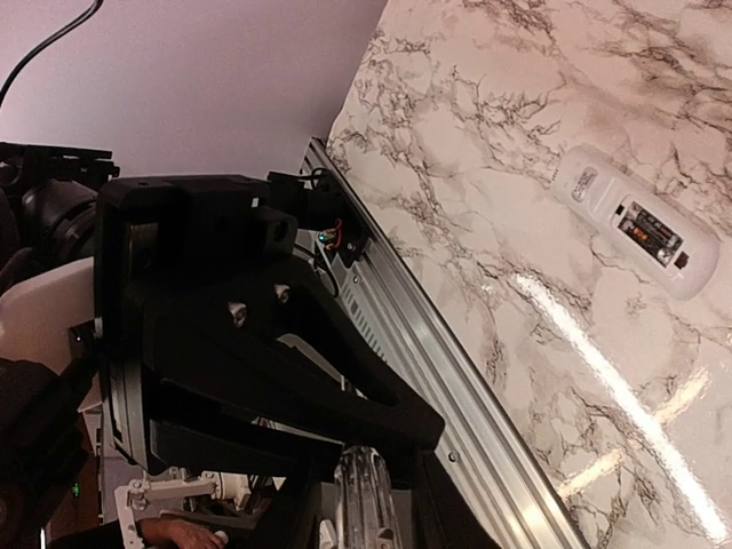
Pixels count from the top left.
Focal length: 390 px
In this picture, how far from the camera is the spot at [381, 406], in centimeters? 9.9 cm.
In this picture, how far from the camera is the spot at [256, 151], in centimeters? 73.1 cm.
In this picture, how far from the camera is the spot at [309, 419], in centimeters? 9.1 cm.
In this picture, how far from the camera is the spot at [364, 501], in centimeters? 8.0 cm.
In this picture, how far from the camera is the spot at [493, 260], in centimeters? 34.6 cm.
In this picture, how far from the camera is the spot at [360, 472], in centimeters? 8.8 cm.
